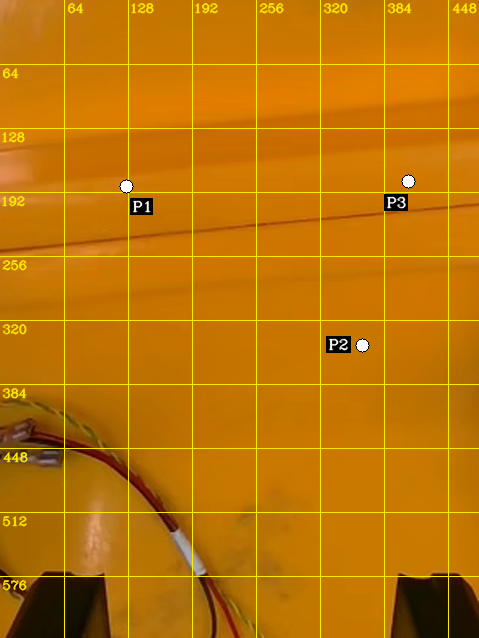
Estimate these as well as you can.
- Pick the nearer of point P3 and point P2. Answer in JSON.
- {"value": "point P3"}
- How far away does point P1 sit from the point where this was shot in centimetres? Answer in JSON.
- {"value_cm": 15.0}
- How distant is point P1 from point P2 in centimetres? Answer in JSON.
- {"value_cm": 11.4}
